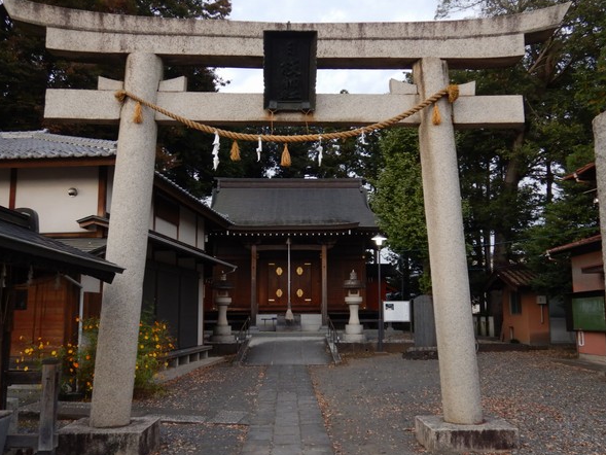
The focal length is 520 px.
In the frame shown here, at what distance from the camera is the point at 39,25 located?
6.30m

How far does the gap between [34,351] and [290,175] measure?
1287 inches

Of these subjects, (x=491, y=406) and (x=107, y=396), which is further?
(x=491, y=406)

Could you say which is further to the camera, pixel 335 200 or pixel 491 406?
pixel 335 200

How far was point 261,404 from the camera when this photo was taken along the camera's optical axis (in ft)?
30.5

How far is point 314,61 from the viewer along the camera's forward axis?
6.39m

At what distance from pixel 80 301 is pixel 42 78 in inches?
489

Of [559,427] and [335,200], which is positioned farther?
[335,200]

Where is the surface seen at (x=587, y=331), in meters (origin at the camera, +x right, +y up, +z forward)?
(8.36, -3.06, 15.08)

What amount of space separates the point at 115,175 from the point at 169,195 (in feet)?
25.7

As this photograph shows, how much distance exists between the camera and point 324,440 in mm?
6680

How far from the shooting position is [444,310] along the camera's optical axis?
611 centimetres

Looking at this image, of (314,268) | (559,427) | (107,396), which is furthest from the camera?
(314,268)

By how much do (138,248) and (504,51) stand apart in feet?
16.8

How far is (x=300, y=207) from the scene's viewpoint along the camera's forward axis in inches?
1064

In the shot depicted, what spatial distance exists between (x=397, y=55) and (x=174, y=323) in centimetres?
1030

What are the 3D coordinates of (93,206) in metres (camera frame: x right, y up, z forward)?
(-4.74, 0.48, 11.76)

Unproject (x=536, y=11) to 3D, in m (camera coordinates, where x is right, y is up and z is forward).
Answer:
(2.89, 2.66, 6.40)

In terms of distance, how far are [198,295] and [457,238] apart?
11894 millimetres

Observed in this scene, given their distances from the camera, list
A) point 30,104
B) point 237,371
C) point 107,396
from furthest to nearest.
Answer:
point 30,104
point 237,371
point 107,396

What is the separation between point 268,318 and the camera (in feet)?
75.2

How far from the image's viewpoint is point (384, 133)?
2388 centimetres

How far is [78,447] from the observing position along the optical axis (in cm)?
547
